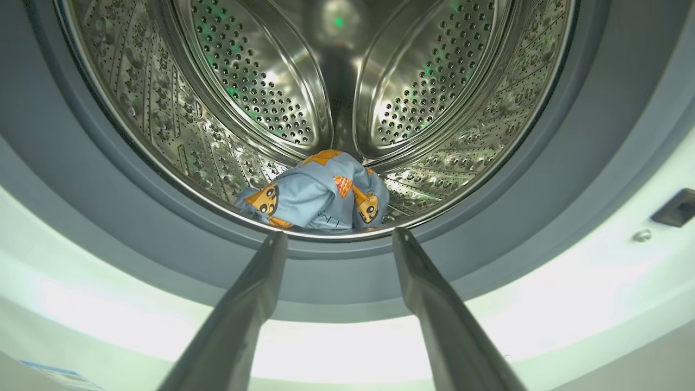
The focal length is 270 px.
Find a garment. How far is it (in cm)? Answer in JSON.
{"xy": [327, 194], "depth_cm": 24.9}
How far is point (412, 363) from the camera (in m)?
0.222
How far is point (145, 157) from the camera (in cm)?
19.8
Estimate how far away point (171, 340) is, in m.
0.206
